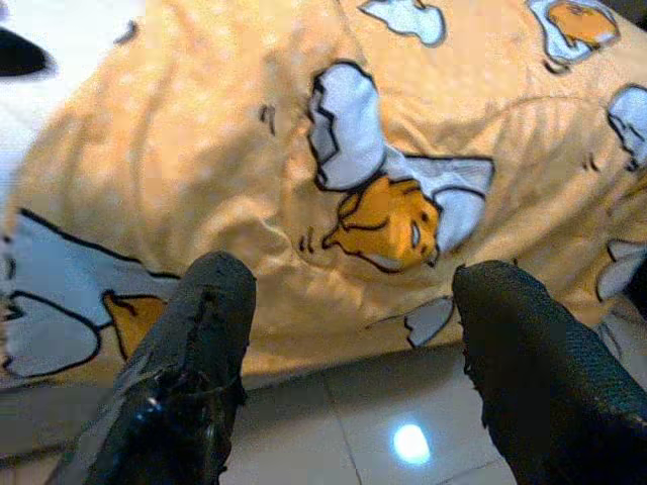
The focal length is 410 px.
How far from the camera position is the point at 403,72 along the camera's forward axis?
1.523ft

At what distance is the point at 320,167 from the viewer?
0.388 m

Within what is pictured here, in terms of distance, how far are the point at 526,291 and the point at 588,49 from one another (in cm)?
65.1

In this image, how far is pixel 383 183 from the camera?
0.388m

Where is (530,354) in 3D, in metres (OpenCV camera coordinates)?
(0.037, 0.020, 0.072)

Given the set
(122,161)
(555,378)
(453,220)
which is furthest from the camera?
(453,220)

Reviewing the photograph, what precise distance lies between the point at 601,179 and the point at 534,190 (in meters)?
0.106

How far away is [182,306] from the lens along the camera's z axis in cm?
7.3

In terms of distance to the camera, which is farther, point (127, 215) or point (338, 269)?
point (338, 269)

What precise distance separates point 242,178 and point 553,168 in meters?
0.390

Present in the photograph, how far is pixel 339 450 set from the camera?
29.85 inches

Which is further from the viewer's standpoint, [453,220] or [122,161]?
[453,220]

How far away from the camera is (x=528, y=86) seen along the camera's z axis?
0.499m

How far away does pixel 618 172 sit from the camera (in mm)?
548

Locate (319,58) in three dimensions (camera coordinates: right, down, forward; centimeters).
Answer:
(-0.2, -15.8, 35.8)

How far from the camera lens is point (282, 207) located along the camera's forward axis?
1.305ft

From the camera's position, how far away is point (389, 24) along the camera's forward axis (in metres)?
0.521

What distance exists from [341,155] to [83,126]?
0.221 metres

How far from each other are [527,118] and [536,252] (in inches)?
8.67

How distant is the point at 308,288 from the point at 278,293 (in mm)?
34

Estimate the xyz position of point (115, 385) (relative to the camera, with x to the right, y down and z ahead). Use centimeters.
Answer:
(-3.1, 2.2, 6.1)

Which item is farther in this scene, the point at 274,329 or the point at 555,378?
the point at 274,329

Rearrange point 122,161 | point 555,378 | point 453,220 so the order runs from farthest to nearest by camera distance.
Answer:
point 453,220, point 122,161, point 555,378
